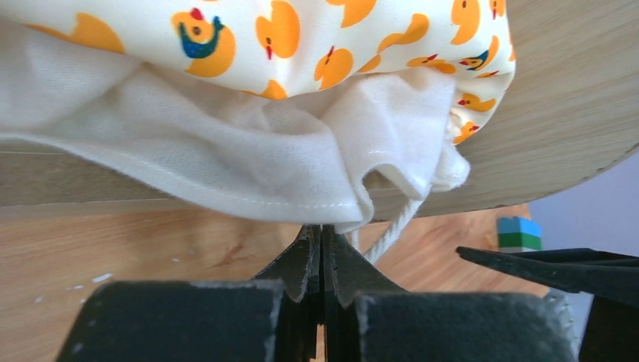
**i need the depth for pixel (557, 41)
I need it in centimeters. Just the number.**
16

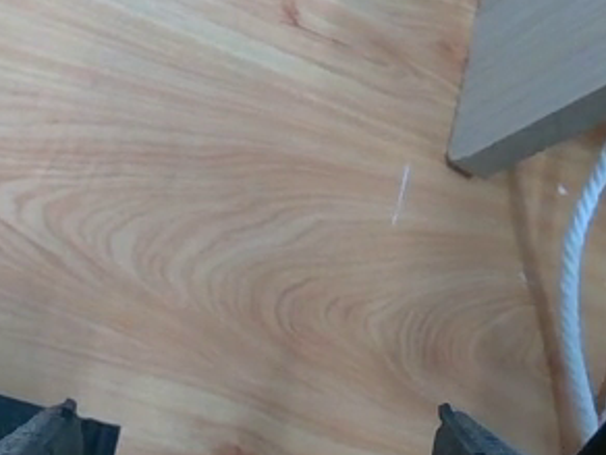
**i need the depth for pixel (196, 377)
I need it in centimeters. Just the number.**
24

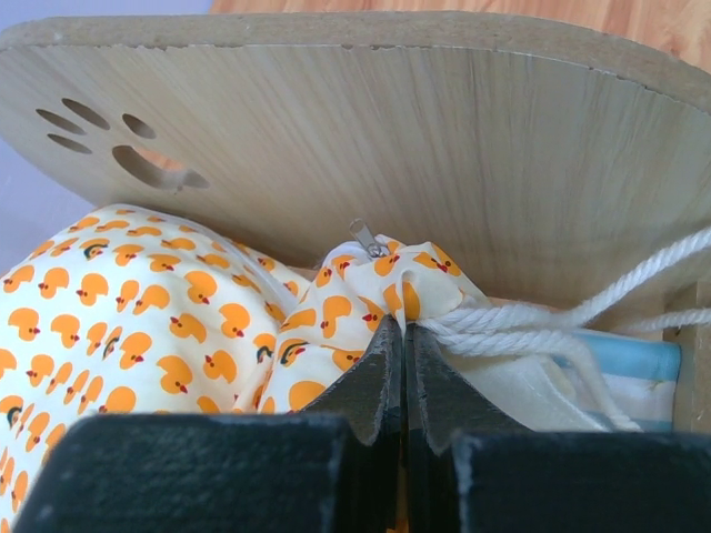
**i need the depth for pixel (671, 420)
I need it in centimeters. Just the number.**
20

